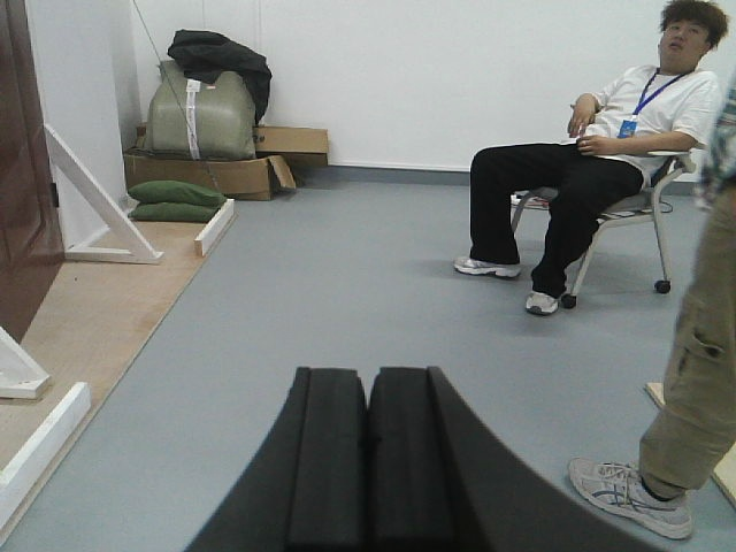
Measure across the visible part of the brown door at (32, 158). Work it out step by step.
True span ~ 100.2 cm
Edges: (32, 51), (32, 321)
Span in pixels = 321 - 51 = 270 px
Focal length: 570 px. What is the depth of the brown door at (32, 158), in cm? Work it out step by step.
Depth = focal length * true span / span in pixels = 570 * 100.2 / 270 = 211.5 cm
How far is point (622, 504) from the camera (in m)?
1.31
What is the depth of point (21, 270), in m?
1.87
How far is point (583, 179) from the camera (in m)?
2.06
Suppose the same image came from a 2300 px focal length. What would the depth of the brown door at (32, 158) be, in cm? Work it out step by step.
Depth = focal length * true span / span in pixels = 2300 * 100.2 / 270 = 853.6 cm
